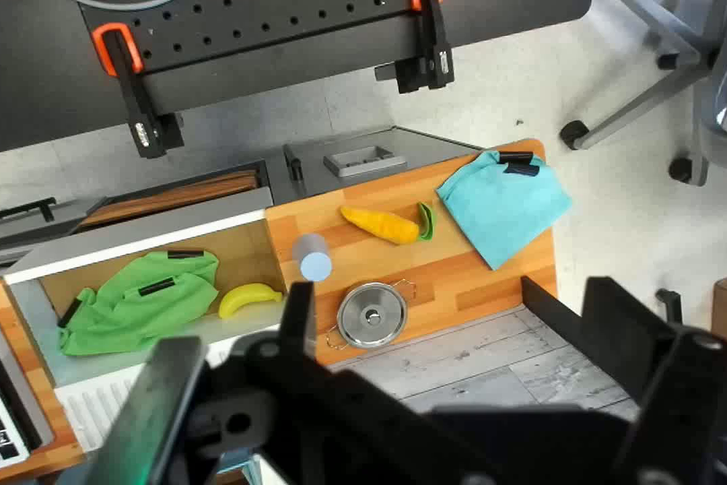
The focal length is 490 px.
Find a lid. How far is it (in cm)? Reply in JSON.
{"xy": [381, 325], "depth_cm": 71.0}
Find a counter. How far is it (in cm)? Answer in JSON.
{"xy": [440, 275], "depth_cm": 71.3}
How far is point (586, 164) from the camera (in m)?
1.334
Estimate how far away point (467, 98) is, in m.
1.216
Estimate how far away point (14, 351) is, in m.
0.626
